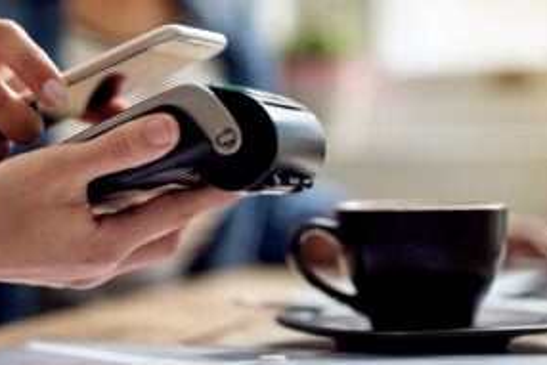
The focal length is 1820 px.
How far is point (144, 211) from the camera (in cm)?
92.0
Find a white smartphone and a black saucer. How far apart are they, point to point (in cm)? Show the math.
White smartphone: at (136, 64), depth ≈ 97.8 cm
Black saucer: at (423, 343), depth ≈ 95.2 cm
Offset in the image plane ≈ 21.0 cm
Depth offset = 97.8 − 95.2 = 2.6 cm
Straight-line distance = √(offset in the image plane² + depth offset²) = √(21.0² + 2.6²) = 21.2 cm
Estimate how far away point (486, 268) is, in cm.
97.9
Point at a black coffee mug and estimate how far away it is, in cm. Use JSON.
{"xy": [412, 260], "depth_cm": 97.1}
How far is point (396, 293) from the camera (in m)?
0.990
